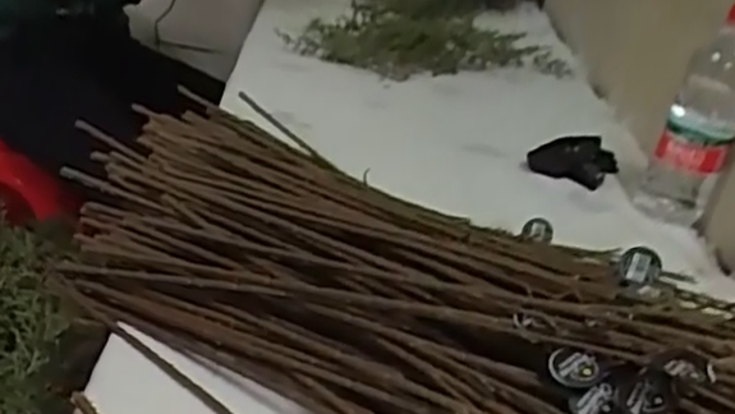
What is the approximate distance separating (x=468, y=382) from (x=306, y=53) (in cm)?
82.1

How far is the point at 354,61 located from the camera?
1.20m

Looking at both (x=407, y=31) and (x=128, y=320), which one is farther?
(x=407, y=31)

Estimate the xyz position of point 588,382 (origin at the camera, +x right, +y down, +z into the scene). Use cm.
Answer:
(10.8, 8.7, 40.9)

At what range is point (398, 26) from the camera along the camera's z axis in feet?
4.00

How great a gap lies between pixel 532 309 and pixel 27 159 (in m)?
1.14

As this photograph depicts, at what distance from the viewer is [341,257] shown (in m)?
0.53

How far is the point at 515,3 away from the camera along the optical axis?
5.622 feet

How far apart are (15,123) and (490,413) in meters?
1.16

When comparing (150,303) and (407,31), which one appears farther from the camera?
(407,31)

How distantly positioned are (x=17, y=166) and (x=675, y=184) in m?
1.04

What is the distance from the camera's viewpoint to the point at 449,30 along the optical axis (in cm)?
133.7

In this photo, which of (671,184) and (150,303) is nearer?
(150,303)

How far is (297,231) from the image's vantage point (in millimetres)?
555

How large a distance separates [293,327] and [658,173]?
1.634 feet

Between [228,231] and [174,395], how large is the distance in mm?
128

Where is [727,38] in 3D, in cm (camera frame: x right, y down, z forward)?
(33.1, -15.4, 80.8)

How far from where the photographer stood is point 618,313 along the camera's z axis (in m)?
0.42

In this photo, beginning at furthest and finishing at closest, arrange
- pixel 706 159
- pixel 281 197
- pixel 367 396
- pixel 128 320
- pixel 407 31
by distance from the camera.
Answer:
pixel 407 31
pixel 706 159
pixel 281 197
pixel 128 320
pixel 367 396

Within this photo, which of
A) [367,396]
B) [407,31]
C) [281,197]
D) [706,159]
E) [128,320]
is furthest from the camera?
[407,31]

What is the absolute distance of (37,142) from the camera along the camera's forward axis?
1.35 m

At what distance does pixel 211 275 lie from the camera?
1.773 ft

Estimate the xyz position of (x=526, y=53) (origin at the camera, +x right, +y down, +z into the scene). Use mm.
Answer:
(241, -237, 1307)
